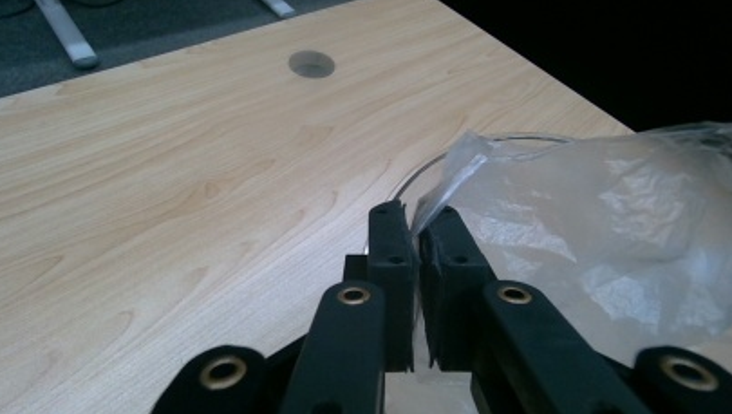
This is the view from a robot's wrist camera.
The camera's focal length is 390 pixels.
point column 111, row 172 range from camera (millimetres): 307
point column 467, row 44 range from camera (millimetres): 504
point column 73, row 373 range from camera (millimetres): 223
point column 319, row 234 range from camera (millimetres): 304
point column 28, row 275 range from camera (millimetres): 252
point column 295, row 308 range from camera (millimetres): 266
